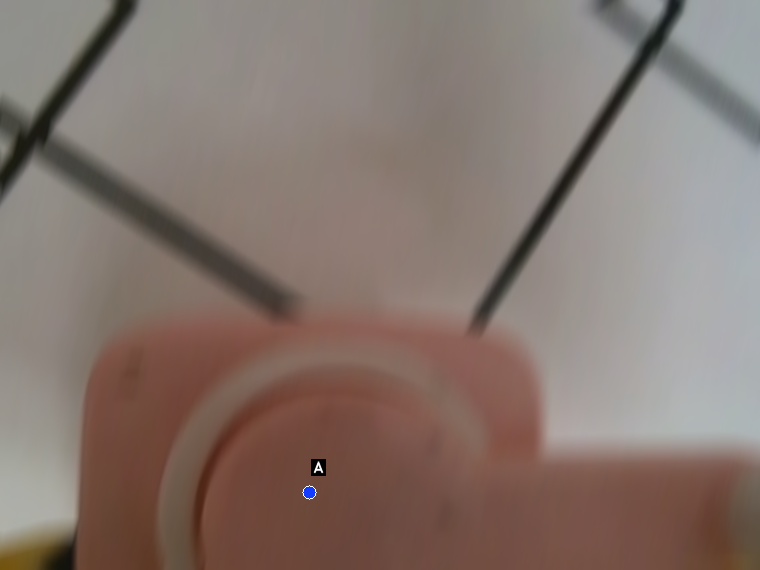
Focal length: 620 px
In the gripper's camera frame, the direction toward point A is up.
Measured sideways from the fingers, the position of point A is 0.2 cm to the left.
